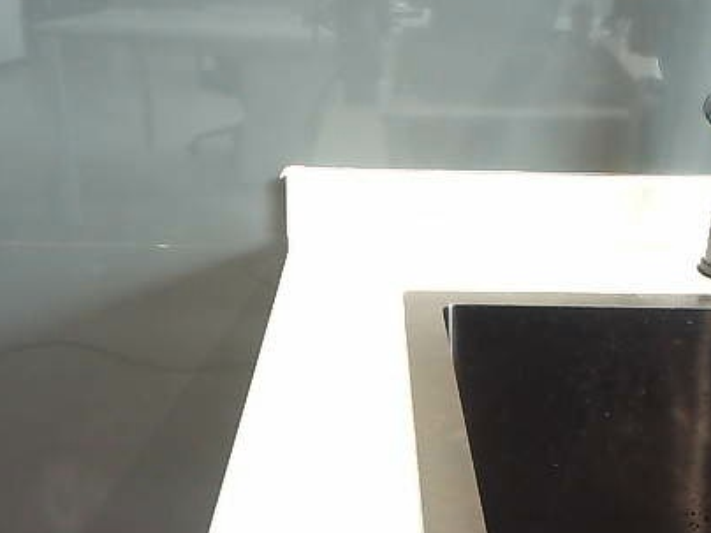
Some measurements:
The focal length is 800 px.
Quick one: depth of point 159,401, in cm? Relative to the camera, point 159,401 sits at a depth of 70.4 cm.
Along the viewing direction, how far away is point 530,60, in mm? The depth of point 530,60 is 599 mm.
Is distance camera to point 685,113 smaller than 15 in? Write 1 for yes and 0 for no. 0
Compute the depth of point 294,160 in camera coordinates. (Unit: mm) Point 294,160 lies at roughly 630 mm from the camera.
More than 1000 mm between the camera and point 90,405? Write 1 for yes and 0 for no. 0
